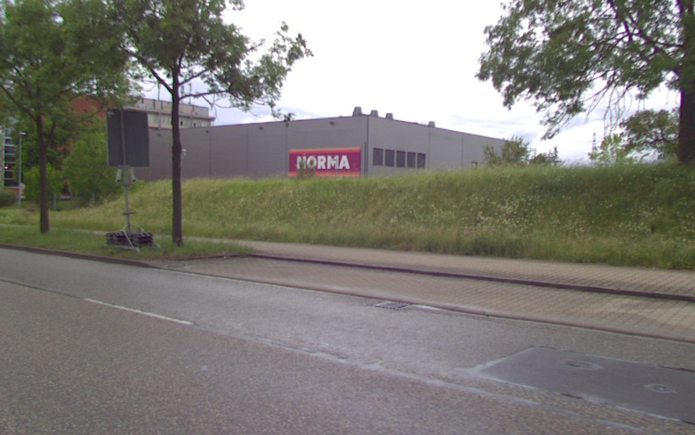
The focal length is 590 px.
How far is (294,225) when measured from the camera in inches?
884

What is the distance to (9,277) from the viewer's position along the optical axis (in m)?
13.1

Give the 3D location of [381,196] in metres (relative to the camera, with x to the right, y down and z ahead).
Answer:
(1.31, -0.77, 22.34)

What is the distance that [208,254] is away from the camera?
1572 cm

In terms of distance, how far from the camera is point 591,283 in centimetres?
1026

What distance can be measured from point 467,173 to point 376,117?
185 ft

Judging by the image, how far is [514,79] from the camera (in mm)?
16113

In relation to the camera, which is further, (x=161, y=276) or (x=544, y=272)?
(x=161, y=276)

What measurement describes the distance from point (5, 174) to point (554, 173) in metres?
59.8

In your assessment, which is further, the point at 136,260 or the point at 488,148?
the point at 488,148

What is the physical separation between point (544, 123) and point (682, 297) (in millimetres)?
10602

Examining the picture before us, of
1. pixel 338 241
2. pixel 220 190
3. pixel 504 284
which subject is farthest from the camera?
pixel 220 190

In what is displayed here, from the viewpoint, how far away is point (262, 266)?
14.5 metres

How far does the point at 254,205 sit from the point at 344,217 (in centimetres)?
604

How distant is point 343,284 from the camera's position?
11561 millimetres

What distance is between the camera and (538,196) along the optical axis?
1800 cm

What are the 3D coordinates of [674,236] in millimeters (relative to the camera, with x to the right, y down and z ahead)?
(7541, 417, 13560)

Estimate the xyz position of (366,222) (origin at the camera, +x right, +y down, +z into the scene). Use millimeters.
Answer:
(683, 163, 20511)

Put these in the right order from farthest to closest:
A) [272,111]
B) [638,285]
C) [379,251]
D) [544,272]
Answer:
[379,251] > [272,111] > [544,272] > [638,285]

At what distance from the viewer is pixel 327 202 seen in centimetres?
2365

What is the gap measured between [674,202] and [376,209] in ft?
32.2

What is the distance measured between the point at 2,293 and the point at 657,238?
14.0 metres

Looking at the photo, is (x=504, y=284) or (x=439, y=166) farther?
(x=439, y=166)
